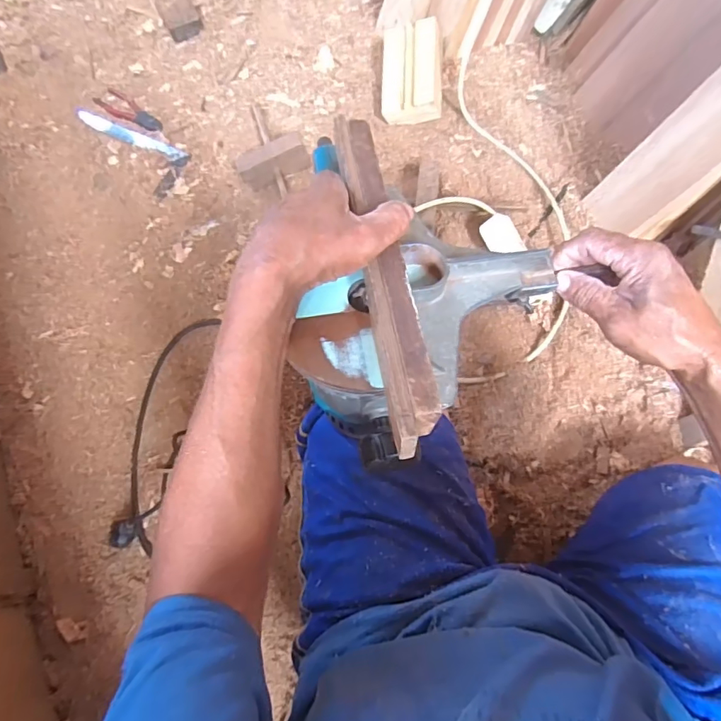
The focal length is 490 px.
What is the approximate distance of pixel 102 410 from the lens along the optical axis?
82.0cm

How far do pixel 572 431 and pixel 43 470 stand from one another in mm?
816

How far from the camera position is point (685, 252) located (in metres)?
0.823

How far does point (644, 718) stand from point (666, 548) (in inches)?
9.24

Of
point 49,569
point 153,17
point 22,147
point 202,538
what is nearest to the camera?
point 202,538

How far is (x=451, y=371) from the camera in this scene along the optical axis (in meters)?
0.343

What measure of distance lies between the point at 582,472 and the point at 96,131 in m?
1.159

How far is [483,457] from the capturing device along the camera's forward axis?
743mm

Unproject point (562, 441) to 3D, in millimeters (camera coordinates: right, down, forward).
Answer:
(315, 127, 757)

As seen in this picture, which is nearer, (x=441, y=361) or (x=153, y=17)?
(x=441, y=361)

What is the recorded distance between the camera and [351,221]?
1.090 feet

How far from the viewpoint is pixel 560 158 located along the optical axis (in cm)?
91.9

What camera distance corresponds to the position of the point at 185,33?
1.100m

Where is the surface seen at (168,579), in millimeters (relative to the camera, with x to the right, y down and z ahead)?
(-117, 135, 303)

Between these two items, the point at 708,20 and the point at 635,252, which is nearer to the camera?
the point at 635,252

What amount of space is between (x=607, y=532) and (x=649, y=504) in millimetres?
66

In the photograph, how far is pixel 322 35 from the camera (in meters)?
1.066

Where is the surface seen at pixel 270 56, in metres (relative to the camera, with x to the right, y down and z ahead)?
(-0.194, -0.661, 1.073)

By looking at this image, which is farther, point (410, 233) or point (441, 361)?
point (410, 233)

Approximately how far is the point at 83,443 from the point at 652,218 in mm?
957

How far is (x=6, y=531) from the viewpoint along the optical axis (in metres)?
0.700

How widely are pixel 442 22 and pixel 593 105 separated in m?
0.332

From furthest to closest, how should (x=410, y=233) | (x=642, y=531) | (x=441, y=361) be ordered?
(x=642, y=531) > (x=410, y=233) > (x=441, y=361)
